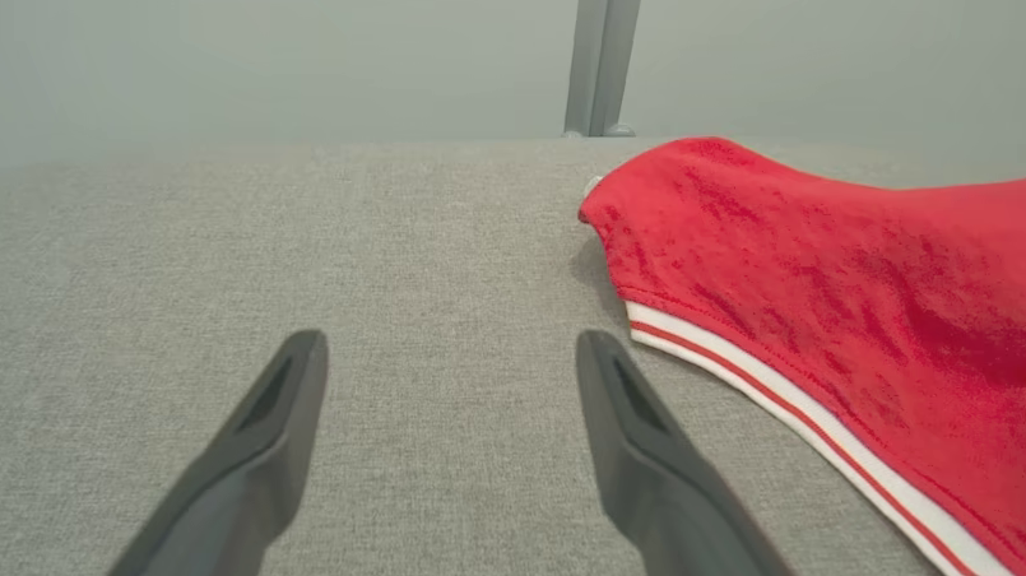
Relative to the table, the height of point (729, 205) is 47mm.
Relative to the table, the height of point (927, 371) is 17mm.
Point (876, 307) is 31mm above the table.
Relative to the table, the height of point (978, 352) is 28mm.
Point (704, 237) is 38mm above the table.
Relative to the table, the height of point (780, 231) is 46mm.
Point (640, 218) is 37mm above the table.
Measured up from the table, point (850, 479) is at 0mm.
